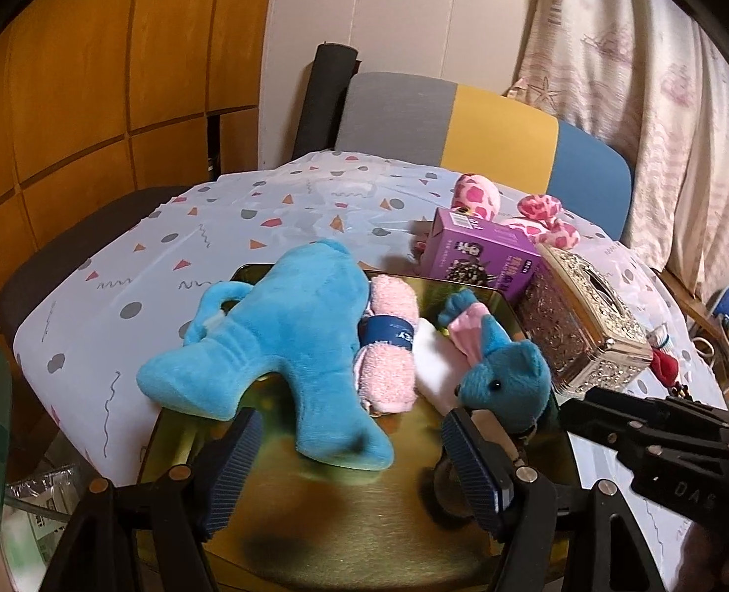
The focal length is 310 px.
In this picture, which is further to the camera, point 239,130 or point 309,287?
point 239,130

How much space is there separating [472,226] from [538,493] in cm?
28.5

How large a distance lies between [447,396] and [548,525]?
18.9 centimetres

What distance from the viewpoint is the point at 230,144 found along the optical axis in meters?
1.097

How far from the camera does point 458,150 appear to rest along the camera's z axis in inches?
35.47

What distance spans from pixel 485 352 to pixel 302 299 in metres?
0.144

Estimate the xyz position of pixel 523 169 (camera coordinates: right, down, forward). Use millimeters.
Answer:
(533, -440, 861)

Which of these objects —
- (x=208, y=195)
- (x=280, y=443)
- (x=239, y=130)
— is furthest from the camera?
(x=239, y=130)

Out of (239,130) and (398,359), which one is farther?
(239,130)

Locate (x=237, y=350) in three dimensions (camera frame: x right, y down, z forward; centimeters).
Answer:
(-7.5, 3.1, 16.6)

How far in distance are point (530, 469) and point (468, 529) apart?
5.79 inches

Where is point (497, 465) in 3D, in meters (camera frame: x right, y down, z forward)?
(0.039, 0.047, 0.072)

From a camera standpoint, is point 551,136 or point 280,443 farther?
point 551,136

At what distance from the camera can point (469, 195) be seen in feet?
1.262

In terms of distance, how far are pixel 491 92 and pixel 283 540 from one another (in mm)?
1222

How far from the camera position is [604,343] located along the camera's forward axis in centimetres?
20.1

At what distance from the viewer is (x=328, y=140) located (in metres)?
1.062

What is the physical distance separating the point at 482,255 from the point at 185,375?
282mm

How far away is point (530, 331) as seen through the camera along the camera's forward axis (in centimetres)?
30.2

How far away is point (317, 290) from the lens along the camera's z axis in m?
0.211

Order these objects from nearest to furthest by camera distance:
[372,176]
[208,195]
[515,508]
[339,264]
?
[515,508], [339,264], [208,195], [372,176]

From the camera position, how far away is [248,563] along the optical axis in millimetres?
123

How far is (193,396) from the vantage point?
0.137 metres
